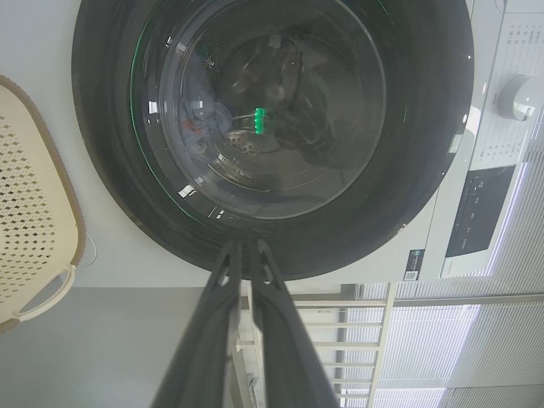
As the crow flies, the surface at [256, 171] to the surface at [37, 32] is 36.7 centimetres.
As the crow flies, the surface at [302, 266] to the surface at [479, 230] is 30.3 centimetres.
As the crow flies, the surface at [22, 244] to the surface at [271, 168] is 43.5 centimetres.
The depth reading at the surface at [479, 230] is 47.3 centimetres.
